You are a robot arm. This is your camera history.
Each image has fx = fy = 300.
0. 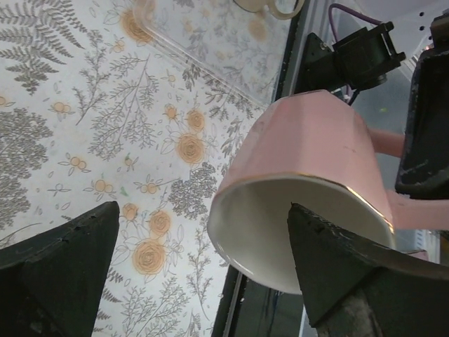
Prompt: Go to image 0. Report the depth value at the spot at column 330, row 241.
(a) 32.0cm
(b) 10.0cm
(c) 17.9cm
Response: (b)

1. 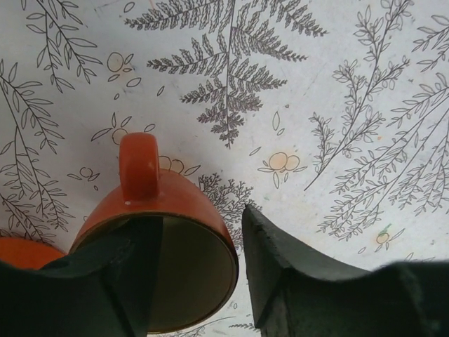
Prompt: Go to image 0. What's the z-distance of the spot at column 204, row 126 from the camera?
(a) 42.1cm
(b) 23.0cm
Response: (a)

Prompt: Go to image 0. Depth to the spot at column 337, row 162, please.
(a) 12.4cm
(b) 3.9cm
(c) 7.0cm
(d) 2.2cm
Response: (a)

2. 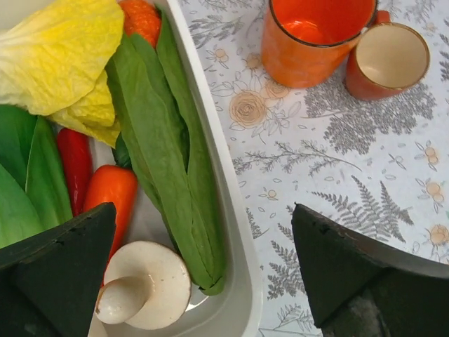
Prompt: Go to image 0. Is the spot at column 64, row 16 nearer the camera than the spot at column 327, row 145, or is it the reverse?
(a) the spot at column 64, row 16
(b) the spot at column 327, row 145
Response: (b)

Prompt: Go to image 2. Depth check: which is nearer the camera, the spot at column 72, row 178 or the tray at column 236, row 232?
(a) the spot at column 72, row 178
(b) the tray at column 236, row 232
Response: (b)

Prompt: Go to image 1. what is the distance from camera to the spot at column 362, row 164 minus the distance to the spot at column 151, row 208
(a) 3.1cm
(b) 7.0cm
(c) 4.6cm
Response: (b)

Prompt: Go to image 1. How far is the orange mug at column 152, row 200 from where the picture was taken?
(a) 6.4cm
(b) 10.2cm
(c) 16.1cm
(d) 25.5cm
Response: (b)

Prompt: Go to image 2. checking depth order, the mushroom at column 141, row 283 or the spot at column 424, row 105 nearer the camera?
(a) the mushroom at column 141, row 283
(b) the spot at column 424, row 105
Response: (a)

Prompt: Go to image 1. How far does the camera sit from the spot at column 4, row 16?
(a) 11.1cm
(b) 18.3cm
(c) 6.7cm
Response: (a)

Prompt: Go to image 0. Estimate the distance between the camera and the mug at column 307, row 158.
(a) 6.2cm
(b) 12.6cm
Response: (b)

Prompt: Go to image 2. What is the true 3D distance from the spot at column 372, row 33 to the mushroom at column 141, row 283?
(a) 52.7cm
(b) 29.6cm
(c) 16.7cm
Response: (b)

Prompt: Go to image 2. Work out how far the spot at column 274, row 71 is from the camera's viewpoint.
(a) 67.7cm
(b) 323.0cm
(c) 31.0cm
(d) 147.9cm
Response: (c)

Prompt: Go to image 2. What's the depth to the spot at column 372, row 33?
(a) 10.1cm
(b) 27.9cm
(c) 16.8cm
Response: (b)

